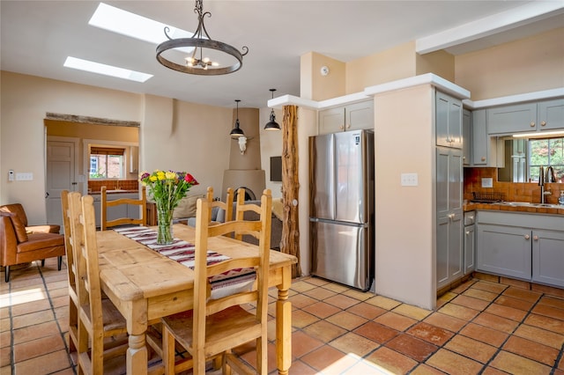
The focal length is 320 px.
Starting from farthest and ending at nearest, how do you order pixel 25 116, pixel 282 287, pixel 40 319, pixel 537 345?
1. pixel 25 116
2. pixel 40 319
3. pixel 537 345
4. pixel 282 287

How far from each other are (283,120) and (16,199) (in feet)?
13.8

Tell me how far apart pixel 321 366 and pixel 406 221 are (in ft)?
5.25

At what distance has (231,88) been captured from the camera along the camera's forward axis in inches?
216

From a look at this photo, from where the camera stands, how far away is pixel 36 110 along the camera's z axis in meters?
4.82

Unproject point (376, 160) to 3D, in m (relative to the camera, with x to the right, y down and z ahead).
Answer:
(0.97, -0.28, 3.23)

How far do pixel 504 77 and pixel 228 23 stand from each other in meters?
3.23

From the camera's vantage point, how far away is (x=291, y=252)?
371 cm

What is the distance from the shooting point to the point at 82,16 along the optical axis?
9.88ft

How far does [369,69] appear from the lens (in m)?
3.96

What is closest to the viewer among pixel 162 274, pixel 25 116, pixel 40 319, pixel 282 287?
pixel 162 274

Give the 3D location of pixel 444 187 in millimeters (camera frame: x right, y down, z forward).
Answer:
(1577, -4, 3062)

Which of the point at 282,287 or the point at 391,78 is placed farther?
the point at 391,78

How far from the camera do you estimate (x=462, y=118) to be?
3.30m

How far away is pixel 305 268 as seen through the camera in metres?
3.83

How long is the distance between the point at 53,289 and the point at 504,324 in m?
4.30

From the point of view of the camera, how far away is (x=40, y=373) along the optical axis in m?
1.91

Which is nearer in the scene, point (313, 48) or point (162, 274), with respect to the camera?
point (162, 274)

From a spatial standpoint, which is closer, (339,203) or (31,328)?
(31,328)

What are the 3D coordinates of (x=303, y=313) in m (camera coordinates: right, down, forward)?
(0.19, 1.11, 2.77)

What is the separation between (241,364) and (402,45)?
357cm

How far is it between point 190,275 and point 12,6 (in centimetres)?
316

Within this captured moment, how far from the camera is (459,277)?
3.38 metres
